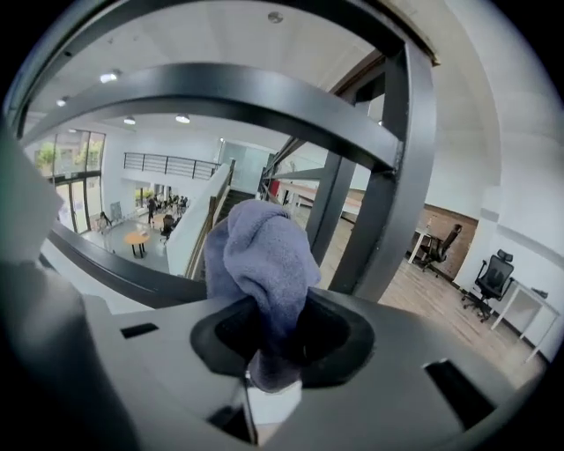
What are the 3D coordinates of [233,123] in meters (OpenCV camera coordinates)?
(-2.185, -4.273, 4.881)

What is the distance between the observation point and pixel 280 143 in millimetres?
5579

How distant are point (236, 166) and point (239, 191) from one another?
2.39 m

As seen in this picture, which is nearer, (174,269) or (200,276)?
(174,269)

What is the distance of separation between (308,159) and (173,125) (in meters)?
6.79

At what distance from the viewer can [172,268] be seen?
2085 millimetres

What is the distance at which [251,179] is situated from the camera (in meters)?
7.53

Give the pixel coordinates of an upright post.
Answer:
(402, 167)

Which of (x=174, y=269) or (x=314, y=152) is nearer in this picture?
(x=174, y=269)

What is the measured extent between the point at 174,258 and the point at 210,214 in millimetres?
1997

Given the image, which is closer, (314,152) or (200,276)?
(200,276)

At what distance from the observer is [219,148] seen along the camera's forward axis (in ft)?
20.24

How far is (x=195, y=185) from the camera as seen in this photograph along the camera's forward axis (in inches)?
214.52

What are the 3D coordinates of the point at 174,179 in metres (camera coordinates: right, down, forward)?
(-5.166, -1.985, 5.134)

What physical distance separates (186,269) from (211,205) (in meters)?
2.05

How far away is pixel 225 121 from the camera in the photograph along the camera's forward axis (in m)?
4.78

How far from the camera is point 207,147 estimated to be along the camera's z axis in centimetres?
535.7

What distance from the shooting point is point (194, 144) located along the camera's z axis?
5.12m
